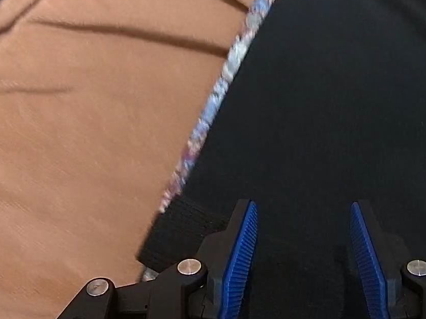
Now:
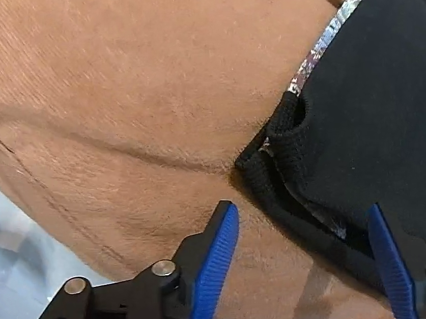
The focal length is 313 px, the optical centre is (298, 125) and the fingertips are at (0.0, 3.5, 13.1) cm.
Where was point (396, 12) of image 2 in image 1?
[316, 19]
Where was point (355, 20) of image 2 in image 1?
[255, 61]
